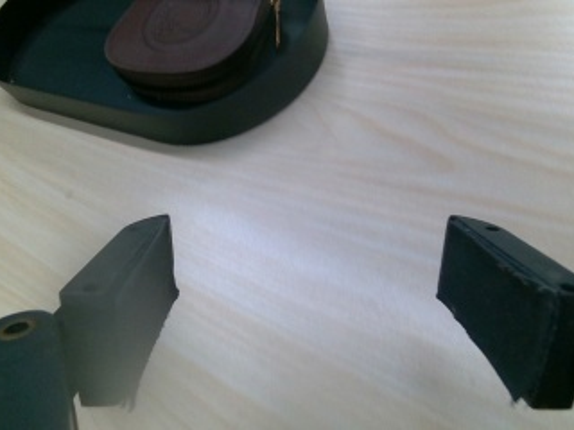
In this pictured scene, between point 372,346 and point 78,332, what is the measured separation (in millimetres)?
122

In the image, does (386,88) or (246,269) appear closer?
(246,269)

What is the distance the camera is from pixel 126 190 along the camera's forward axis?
23.0 centimetres

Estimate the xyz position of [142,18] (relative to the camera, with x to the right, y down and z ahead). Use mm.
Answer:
(-97, -133, 258)

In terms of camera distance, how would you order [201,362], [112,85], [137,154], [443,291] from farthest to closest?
1. [112,85]
2. [137,154]
3. [201,362]
4. [443,291]

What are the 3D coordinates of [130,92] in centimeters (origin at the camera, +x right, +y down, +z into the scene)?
(-11.1, -8.7, 27.1)

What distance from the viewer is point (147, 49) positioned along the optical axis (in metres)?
0.242

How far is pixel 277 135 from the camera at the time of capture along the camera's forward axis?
22.1 cm

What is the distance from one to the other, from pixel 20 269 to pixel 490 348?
0.803 feet

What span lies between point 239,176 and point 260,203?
2.2cm

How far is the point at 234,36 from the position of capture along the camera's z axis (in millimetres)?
227

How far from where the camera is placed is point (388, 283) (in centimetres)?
16.9

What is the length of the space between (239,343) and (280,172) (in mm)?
89

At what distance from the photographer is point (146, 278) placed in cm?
8.0

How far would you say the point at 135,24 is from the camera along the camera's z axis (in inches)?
10.13

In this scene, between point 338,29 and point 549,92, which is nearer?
point 549,92

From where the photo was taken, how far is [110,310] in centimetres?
6.5

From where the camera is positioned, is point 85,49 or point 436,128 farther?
point 85,49

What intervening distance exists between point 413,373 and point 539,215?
8.4 cm

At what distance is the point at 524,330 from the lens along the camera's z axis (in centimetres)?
7.4

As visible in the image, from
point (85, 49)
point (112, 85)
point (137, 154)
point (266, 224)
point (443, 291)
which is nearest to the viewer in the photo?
point (443, 291)

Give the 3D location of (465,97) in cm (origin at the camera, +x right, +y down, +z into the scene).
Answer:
(9.1, -6.0, 20.1)
